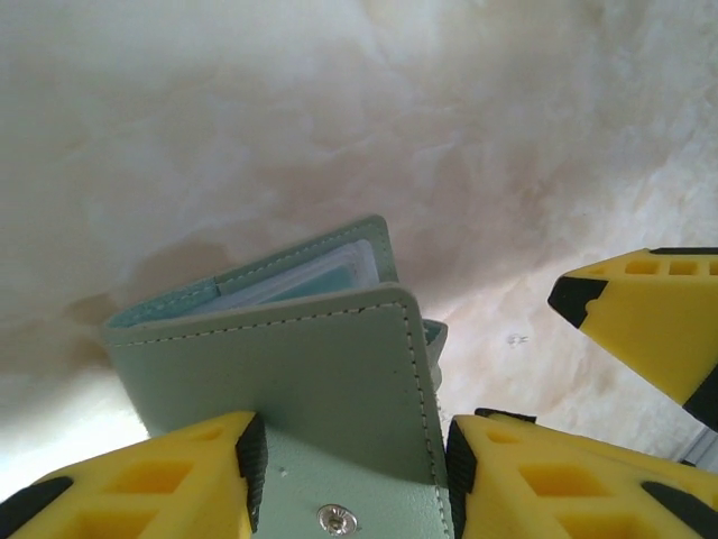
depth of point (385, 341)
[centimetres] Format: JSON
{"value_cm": 8.2}
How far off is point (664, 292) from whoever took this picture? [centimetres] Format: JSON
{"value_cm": 14.6}
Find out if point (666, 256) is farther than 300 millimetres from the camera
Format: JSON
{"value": false}
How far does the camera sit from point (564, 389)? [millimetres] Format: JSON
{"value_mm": 251}
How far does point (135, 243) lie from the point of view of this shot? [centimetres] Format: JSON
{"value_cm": 10.5}
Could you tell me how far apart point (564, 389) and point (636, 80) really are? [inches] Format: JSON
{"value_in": 6.8}
